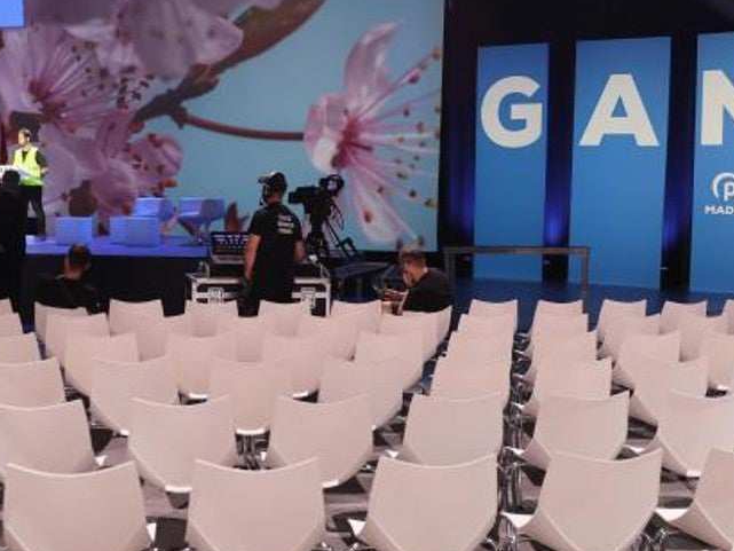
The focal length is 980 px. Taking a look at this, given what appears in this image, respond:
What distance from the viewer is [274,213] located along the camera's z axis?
746 centimetres

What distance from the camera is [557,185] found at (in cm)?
1284

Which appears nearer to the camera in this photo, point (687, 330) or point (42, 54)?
point (687, 330)

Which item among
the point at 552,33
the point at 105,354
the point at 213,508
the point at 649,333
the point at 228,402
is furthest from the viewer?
the point at 552,33

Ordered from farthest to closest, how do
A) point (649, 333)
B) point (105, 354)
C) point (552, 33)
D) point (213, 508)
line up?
1. point (552, 33)
2. point (649, 333)
3. point (105, 354)
4. point (213, 508)

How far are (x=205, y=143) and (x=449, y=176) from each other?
3676 mm

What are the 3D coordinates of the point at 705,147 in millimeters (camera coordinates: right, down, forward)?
(4180, -1582, 11950)

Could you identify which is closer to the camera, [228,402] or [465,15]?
[228,402]

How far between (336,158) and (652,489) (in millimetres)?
10865

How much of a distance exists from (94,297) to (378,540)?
4366 mm

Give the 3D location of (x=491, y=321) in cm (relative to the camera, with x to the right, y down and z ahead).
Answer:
(86, 31, 671)

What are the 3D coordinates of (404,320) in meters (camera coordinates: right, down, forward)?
(0.25, 0.30, 6.59)

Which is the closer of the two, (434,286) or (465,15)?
(434,286)

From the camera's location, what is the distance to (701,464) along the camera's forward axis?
14.5 feet

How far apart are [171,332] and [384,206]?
808 cm

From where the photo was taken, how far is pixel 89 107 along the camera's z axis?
1456cm

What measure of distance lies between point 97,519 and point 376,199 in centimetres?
1079

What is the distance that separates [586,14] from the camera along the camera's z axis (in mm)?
12360

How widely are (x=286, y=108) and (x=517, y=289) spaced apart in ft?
14.2

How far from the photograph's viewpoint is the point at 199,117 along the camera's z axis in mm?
14359

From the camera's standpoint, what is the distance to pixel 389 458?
11.3 feet

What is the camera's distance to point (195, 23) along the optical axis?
1415cm

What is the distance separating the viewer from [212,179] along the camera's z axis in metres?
14.5
